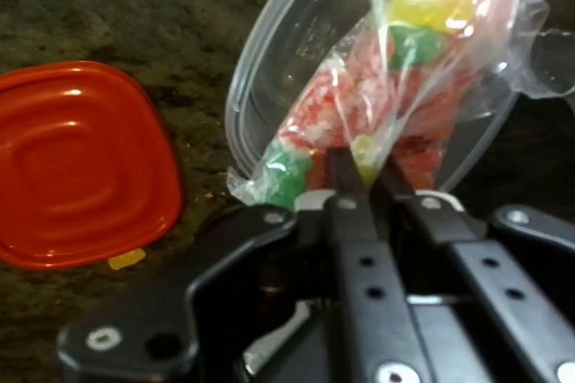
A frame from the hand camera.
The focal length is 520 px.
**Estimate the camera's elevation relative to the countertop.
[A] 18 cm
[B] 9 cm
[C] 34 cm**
C

